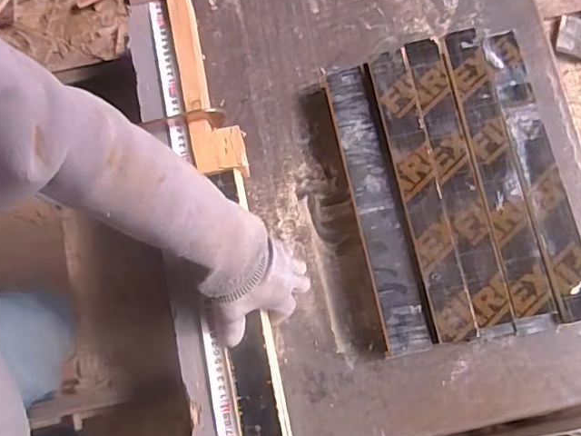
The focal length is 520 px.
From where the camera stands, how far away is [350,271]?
2.221 feet

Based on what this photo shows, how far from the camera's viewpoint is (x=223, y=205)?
1.642 feet

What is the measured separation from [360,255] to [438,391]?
196 mm

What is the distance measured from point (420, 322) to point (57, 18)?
144.4 cm

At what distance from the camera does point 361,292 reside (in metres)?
0.67

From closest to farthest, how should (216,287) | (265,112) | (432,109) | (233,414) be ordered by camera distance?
1. (216,287)
2. (233,414)
3. (432,109)
4. (265,112)

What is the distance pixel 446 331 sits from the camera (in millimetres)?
600

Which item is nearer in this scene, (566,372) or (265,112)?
(566,372)

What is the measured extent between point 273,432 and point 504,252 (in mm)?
341

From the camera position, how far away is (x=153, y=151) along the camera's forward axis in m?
0.44

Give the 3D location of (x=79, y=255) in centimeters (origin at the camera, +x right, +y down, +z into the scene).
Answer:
(-31.3, 5.7, 79.0)

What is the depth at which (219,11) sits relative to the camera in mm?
778

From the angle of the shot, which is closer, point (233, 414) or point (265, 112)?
point (233, 414)

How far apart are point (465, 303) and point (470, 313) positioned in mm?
13

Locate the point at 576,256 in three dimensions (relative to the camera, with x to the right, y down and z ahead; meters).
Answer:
(0.340, 0.046, 0.609)

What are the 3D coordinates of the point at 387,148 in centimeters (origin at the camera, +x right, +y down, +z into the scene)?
(12.4, -8.8, 66.8)

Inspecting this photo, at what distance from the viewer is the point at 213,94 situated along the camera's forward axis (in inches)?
29.35

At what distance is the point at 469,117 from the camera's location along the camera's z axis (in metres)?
0.66

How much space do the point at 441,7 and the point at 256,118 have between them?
30.8 centimetres

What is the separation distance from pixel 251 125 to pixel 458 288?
13.84 inches

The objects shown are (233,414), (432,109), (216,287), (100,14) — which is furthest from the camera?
(100,14)

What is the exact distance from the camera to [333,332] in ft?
2.17

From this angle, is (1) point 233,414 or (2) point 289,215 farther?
(2) point 289,215
